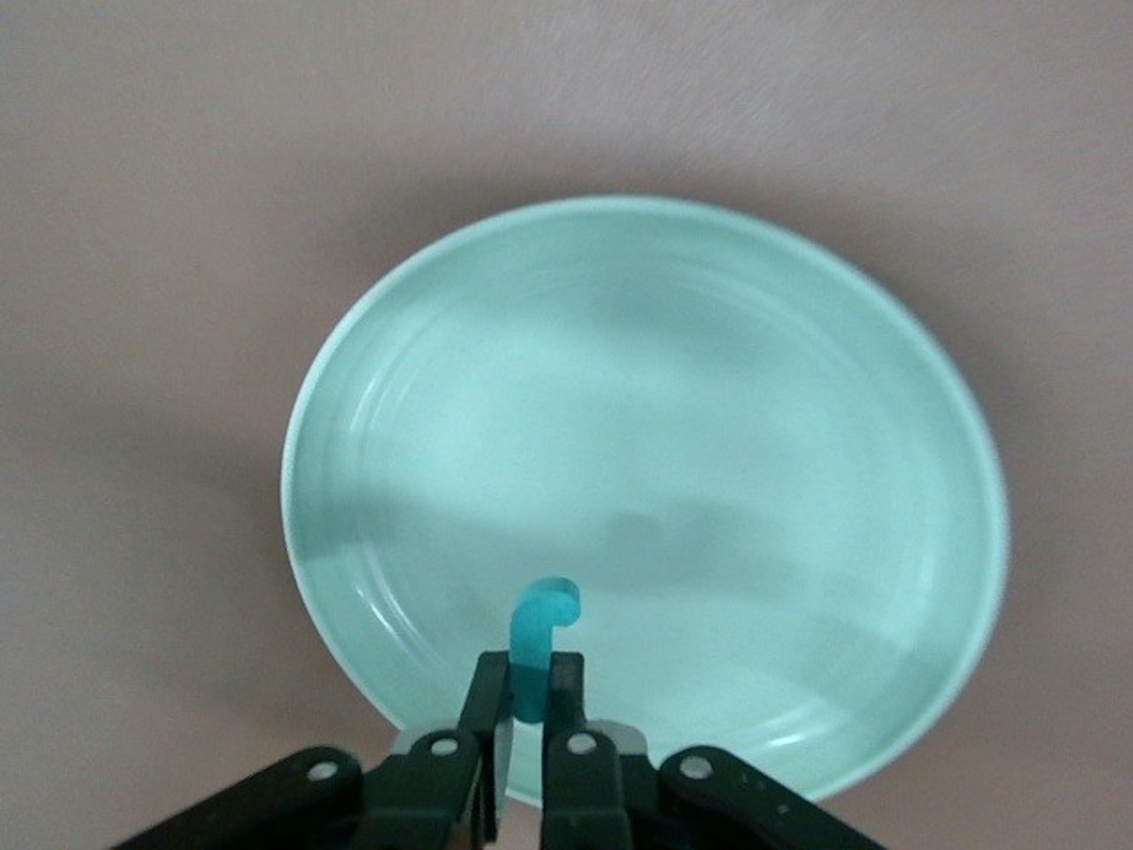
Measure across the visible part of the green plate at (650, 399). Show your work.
Actual size ≈ 18.6 cm
Edges: (292, 419), (1007, 545)
Size in pixels = sqrt((1007 - 292)^2 + (545 - 419)^2) = 726 px
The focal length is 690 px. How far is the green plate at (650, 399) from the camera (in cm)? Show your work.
Depth = focal length * actual size / size in pixels = 690 * 18.6 / 726 = 17.7 cm
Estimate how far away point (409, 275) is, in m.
0.166
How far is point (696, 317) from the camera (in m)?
0.177
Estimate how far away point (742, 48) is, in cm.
16.0
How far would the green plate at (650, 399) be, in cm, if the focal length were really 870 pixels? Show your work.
Depth = focal length * actual size / size in pixels = 870 * 18.6 / 726 = 22.3 cm
